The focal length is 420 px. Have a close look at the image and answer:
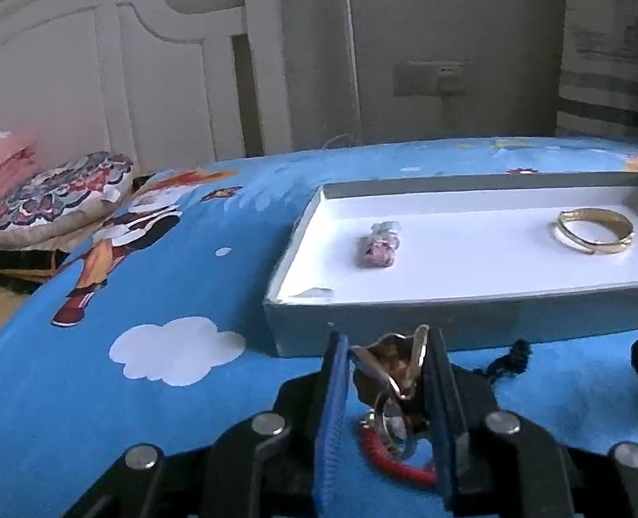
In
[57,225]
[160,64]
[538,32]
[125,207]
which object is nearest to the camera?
[125,207]

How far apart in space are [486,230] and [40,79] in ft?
4.290

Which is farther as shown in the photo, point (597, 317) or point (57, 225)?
point (57, 225)

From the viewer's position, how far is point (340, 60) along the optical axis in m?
0.943

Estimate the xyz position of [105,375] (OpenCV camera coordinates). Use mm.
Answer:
(-125, 67, 215)

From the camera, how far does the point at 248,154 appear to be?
1059mm

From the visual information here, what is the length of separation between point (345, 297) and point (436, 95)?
870 millimetres

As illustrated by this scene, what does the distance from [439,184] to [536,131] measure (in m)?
0.833

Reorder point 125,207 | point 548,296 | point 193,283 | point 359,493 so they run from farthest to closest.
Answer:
point 125,207 → point 193,283 → point 548,296 → point 359,493

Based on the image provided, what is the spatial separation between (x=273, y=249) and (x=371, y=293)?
0.351ft

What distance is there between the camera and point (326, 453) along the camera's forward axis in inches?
2.93

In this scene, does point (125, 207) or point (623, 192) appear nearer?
point (623, 192)

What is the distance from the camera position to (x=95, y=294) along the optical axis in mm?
302

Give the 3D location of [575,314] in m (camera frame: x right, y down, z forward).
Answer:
(0.121, 0.028, 0.174)

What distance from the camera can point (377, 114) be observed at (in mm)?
997

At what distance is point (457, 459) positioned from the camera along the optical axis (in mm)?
66

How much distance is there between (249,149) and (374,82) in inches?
13.99

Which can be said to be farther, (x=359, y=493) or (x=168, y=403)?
(x=168, y=403)

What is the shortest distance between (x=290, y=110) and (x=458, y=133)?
1.398 feet

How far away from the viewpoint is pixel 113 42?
0.938 m

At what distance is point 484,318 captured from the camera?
182 millimetres

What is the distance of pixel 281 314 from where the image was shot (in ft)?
0.650

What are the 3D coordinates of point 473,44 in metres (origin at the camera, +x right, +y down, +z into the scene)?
(0.364, -0.528, 0.888)
